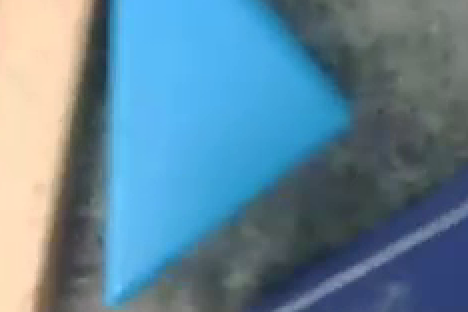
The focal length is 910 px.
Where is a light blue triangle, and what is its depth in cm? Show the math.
Position in the image: (221, 103)
Opposite edges: (110, 74), (328, 78)
Size in the image = √((328 − 110)² + (78 − 74)²) = 218 px
True size ≈ 2.2 cm
Depth = focal length × true size ÷ size in the image = 910 × 2.2 ÷ 218 = 9.2 cm
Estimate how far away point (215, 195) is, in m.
0.10
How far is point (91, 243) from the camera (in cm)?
11.5
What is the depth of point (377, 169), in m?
0.11
